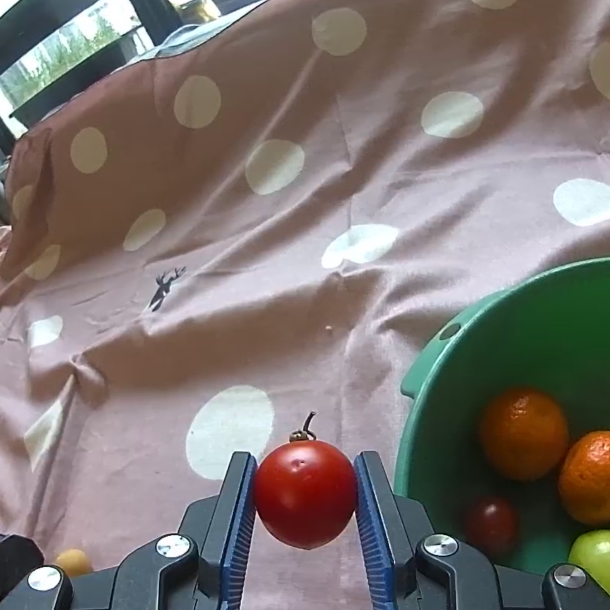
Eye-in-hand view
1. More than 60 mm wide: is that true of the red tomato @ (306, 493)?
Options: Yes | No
No
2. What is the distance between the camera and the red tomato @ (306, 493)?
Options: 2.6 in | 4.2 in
4.2 in
